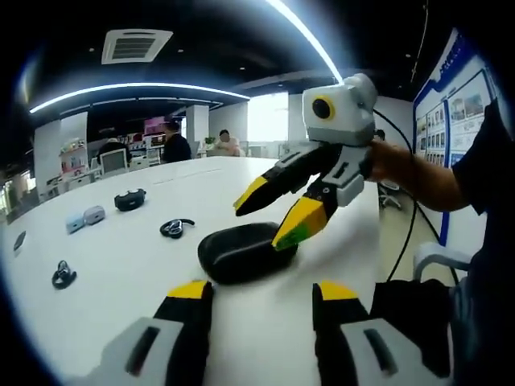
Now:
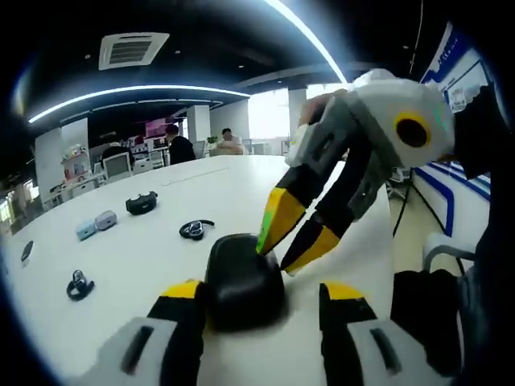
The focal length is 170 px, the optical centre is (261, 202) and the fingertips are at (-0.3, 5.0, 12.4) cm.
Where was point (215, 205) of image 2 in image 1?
[203, 204]
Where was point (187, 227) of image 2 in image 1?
[167, 225]
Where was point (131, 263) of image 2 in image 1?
[113, 256]
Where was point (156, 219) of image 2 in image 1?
[142, 216]
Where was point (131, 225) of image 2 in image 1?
[118, 221]
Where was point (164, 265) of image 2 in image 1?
[142, 260]
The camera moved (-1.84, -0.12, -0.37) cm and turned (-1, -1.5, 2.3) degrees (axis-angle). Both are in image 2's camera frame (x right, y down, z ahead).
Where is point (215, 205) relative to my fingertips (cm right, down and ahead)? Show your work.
Same point in image 1: (203, 204)
Lens distortion: too large to triangulate
Estimated depth ≈ 29.6 cm
Right of the camera ≈ -8.3 cm
Down from the camera ≈ 0.5 cm
From the fingertips = (right, down, depth) − fingertips = (-8.3, 0.5, 29.6) − (-0.3, 5.0, 12.4) = (-8.0, -4.5, 17.2) cm
Between the fingers? no
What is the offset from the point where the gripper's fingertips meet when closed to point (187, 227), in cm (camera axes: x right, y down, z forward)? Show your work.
Same point in image 1: (167, 225)
Lens distortion: too large to triangulate
Estimated depth ≈ 21.1 cm
Right of the camera ≈ -10.0 cm
Down from the camera ≈ 3.2 cm
From the fingertips = (right, down, depth) − fingertips = (-10.0, 3.2, 21.1) − (-0.3, 5.0, 12.4) = (-9.7, -1.8, 8.7) cm
Between the fingers? no
